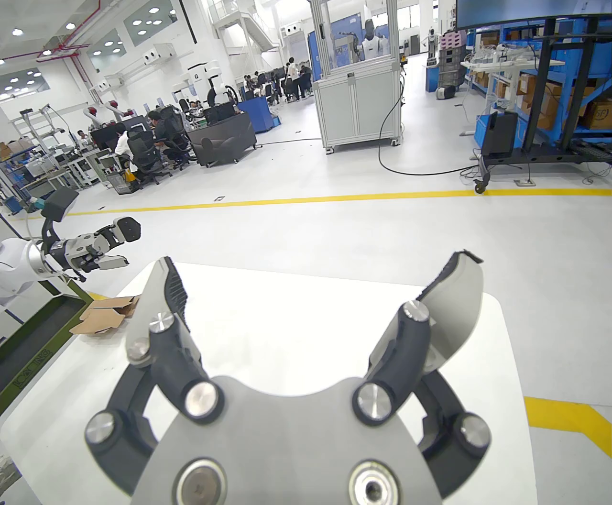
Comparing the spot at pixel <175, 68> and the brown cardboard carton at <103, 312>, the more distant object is the spot at pixel <175, 68>.
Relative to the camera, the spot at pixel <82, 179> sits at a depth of 3.40 meters.
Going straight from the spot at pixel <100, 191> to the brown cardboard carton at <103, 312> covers 4.24 meters.
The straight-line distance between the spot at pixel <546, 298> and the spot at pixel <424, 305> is 1.41 meters.
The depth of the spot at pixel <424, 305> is 0.08 meters.
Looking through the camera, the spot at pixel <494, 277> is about 1.11 meters away.
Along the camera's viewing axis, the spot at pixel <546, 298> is 0.95 meters out.
